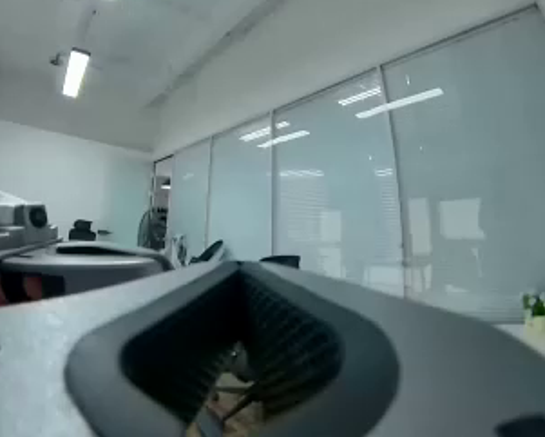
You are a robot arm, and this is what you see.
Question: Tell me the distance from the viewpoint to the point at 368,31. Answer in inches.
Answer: Somewhere near 66.8 inches.

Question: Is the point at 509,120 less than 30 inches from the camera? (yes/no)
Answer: No.

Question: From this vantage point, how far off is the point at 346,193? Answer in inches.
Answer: It's roughly 79.3 inches from the lens.

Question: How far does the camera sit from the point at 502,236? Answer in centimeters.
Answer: Estimated at 129.5 centimeters.

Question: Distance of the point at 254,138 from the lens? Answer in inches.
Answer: 109.8 inches from the camera.

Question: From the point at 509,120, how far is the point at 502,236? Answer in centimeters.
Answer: Somewhere around 63.4 centimeters.

